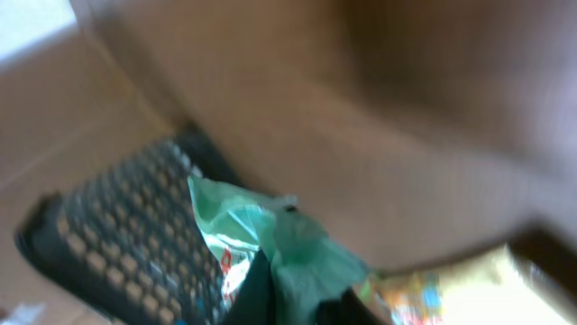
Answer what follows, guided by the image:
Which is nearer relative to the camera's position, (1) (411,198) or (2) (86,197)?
(1) (411,198)

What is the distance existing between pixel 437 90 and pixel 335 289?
81mm

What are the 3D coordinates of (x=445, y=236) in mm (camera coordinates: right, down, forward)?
(91, 43, 165)

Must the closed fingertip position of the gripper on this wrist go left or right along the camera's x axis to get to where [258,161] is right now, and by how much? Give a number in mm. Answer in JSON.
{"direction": "left", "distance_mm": 31}

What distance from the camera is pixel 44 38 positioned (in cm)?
70.3

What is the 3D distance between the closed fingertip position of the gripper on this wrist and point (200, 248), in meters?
0.426

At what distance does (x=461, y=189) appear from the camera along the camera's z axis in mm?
130

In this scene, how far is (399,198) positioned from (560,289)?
0.255 feet

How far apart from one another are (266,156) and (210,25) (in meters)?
0.139

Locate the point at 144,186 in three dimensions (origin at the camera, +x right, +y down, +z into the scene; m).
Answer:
(-0.213, 0.038, 0.440)

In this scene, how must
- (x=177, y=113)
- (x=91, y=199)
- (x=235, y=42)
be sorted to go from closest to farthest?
(x=235, y=42)
(x=91, y=199)
(x=177, y=113)

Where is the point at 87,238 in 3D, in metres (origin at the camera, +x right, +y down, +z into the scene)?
(-0.275, 0.107, 0.401)

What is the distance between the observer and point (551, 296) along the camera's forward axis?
0.444ft

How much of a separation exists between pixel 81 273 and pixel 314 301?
446mm

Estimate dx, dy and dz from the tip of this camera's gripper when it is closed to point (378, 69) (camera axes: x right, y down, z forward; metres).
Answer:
(0.038, -0.072, 0.025)

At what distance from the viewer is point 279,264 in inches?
2.81

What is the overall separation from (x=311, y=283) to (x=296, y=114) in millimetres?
140

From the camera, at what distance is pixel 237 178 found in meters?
0.488

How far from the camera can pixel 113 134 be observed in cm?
80.6

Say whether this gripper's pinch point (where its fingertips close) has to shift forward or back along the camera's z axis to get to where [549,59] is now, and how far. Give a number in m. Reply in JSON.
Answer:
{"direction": "back", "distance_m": 0.019}

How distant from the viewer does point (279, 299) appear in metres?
0.067

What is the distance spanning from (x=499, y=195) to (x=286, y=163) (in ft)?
0.587

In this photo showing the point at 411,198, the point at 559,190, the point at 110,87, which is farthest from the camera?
the point at 110,87

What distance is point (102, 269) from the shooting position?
0.404m

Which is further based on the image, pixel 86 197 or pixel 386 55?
pixel 86 197

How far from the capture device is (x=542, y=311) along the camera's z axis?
5.80 inches

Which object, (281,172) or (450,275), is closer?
(450,275)
